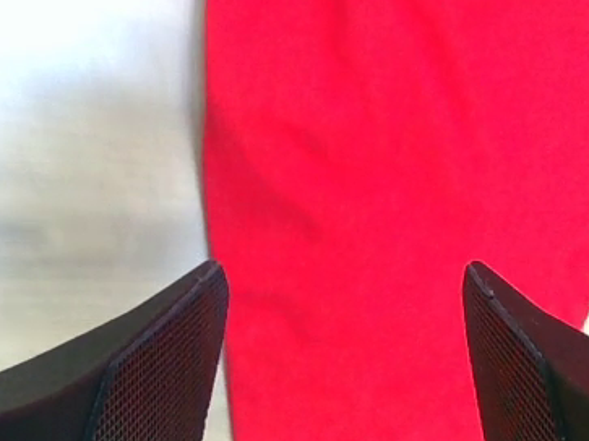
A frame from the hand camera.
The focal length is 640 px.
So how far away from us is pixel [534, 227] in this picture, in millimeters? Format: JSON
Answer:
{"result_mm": 288}
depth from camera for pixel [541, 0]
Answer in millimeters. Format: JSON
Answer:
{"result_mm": 265}
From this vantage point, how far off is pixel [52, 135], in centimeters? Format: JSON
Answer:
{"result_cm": 22.0}
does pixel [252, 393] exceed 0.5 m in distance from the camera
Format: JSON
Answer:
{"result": false}
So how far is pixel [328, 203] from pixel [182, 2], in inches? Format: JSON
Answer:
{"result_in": 3.6}
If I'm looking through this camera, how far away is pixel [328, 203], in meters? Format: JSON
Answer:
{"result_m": 0.253}
